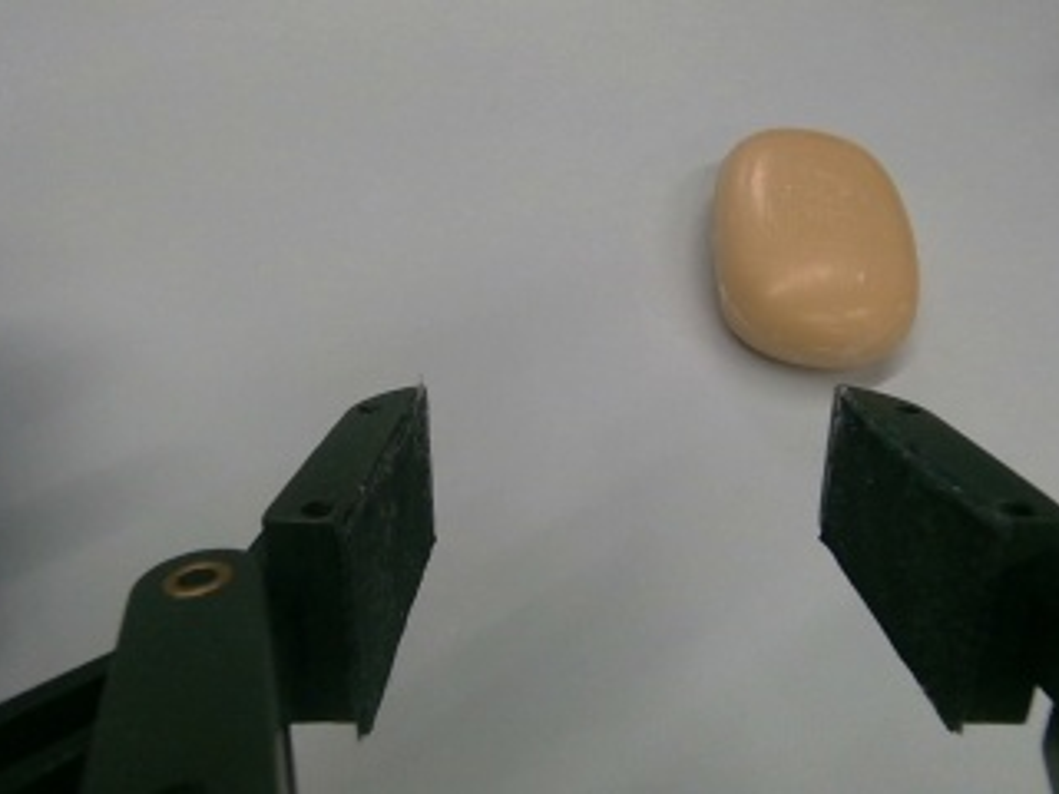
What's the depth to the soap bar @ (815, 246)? 7.7 in
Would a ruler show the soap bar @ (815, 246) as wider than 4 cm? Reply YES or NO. YES
